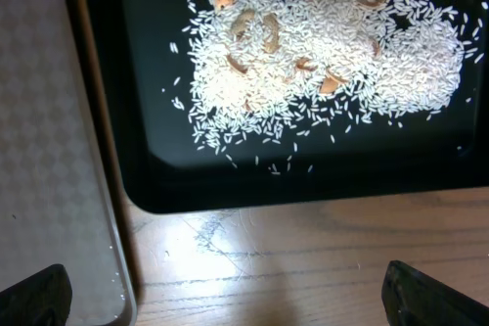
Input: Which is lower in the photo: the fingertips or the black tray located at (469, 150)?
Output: the fingertips
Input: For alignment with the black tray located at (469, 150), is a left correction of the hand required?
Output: no
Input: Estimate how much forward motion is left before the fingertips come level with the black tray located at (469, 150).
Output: 6.1 in
